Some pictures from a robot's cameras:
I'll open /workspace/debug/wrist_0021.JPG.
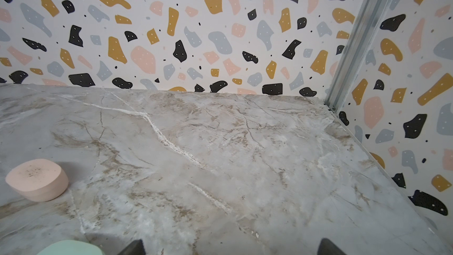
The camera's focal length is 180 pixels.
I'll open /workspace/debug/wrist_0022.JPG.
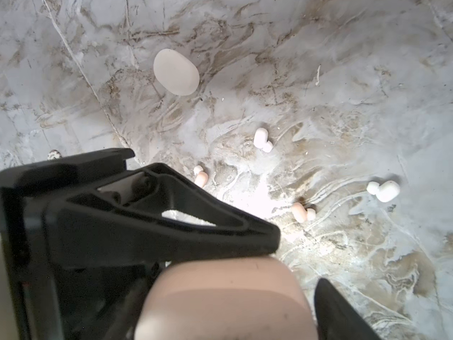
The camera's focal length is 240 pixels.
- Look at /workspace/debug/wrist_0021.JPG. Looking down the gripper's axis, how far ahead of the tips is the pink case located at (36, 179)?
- 0.102 meters
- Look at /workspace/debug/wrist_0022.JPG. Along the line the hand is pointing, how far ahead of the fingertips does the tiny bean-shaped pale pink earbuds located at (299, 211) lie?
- 0.149 meters
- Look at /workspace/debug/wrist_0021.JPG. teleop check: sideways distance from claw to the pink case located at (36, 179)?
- left: 0.216 meters
